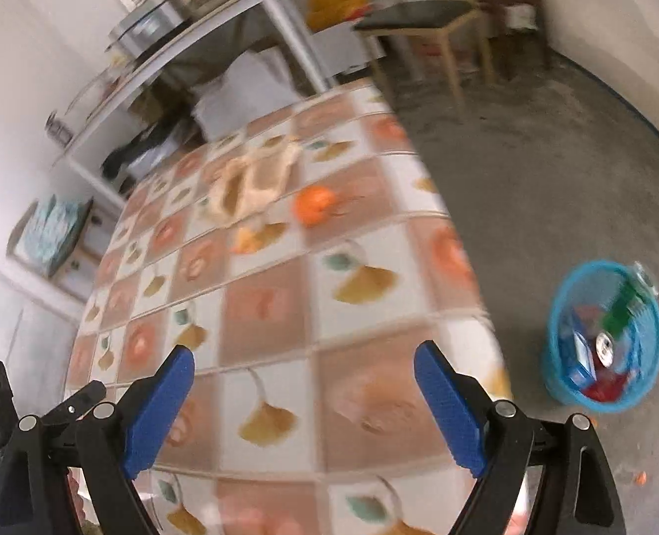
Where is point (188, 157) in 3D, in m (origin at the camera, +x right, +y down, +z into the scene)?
(-0.304, -0.243, 0.586)

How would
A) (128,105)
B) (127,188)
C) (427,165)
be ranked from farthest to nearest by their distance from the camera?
(127,188) > (128,105) > (427,165)

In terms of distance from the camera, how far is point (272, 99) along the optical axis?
1.342 m

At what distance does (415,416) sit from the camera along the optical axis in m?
0.174

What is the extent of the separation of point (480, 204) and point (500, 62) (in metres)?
0.844

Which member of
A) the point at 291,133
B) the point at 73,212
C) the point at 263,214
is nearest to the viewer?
the point at 263,214

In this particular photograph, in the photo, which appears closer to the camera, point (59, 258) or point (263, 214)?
point (263, 214)

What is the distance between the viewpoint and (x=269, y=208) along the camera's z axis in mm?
353

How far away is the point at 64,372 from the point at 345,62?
2.521 metres

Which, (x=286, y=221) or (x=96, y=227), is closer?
(x=286, y=221)

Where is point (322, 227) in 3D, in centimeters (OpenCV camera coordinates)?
(-0.7, -3.9, 29.8)

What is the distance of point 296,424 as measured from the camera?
20.1cm

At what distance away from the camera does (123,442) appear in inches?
2.28

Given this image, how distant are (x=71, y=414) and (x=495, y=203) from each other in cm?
96.0

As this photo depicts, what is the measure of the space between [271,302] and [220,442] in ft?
0.445

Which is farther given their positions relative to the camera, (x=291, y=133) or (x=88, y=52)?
(x=88, y=52)

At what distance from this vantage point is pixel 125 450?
57 millimetres

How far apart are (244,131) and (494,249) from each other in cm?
64.7

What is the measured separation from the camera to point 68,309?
1352mm

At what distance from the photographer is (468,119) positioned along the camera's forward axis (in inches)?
38.41

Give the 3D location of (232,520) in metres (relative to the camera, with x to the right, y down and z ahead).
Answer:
(-0.071, 0.203, 0.171)

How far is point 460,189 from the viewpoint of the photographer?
0.841m

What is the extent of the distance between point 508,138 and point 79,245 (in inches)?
71.17
